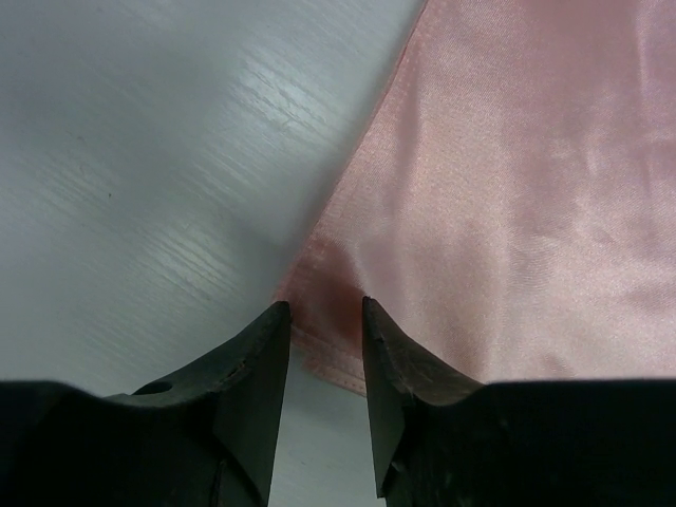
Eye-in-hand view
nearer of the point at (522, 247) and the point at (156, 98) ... The point at (156, 98)
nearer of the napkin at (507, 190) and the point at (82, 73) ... The point at (82, 73)
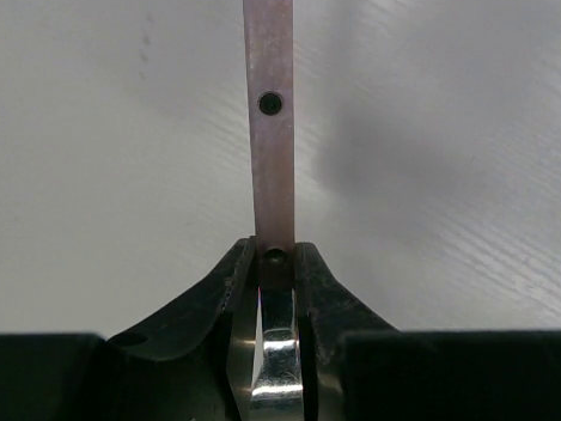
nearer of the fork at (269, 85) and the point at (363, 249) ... The fork at (269, 85)
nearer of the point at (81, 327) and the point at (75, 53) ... The point at (75, 53)
